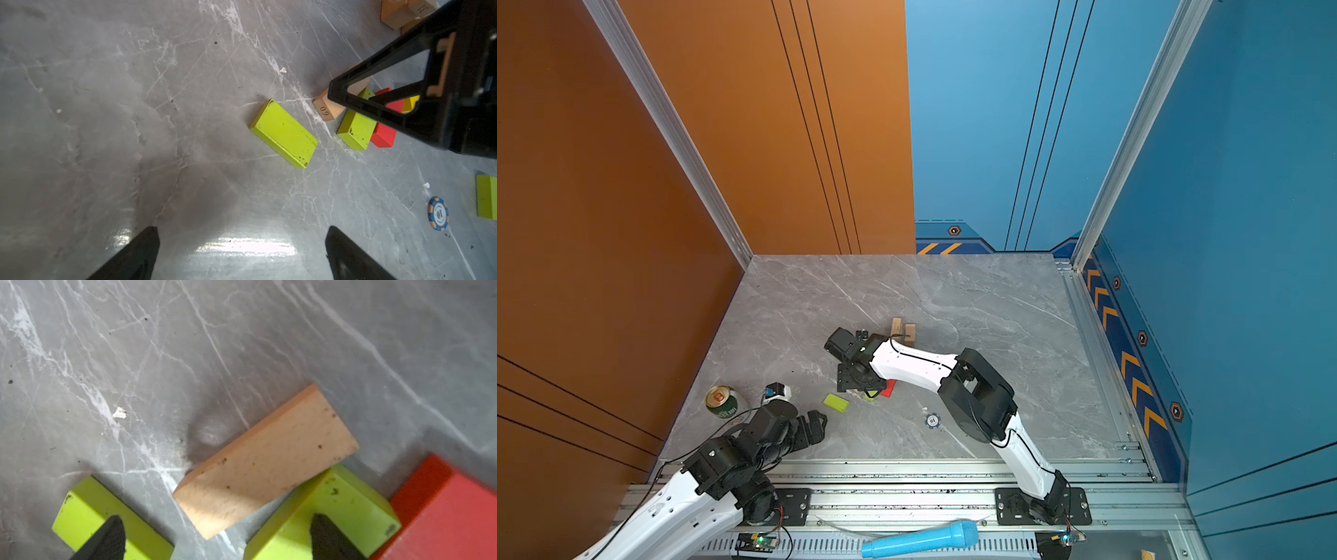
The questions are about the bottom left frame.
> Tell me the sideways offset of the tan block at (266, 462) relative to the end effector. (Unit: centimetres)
right: 2.0 centimetres
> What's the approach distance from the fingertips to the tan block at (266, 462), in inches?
0.5 inches
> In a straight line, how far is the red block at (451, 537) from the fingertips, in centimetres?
8.1 centimetres
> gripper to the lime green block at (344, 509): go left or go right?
right
